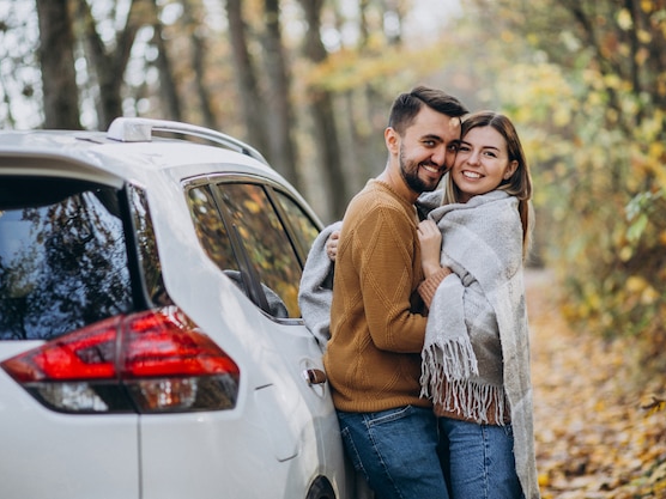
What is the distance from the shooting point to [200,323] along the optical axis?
2.42 meters

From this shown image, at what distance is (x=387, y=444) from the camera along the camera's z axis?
3.16m

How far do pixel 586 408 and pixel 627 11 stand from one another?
381 cm

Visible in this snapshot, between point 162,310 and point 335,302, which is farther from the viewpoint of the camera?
point 335,302

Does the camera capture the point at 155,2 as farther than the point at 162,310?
Yes

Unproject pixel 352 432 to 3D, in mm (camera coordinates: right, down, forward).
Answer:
(71, 658, 3207)

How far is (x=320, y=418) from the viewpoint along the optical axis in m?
3.00

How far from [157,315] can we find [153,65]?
57.9 feet

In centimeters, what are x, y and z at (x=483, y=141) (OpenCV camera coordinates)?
(60, -43, 355)

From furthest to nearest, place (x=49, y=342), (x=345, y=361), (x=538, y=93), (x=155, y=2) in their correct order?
1. (x=155, y=2)
2. (x=538, y=93)
3. (x=345, y=361)
4. (x=49, y=342)

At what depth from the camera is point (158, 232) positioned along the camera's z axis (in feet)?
8.05

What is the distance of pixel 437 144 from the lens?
3493mm

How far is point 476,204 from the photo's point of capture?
11.3 ft

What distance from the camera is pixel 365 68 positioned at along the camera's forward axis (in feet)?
66.3

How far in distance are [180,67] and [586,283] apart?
62.6ft

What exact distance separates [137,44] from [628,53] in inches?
464

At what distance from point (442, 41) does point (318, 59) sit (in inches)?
158

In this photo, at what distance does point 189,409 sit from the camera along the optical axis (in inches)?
91.7

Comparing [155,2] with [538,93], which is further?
[155,2]

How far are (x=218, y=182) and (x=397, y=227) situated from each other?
2.16ft

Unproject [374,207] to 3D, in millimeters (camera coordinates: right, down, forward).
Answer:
(146, -149, 3169)

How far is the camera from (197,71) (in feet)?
73.2

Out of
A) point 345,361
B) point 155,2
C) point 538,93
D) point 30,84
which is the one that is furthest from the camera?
point 155,2
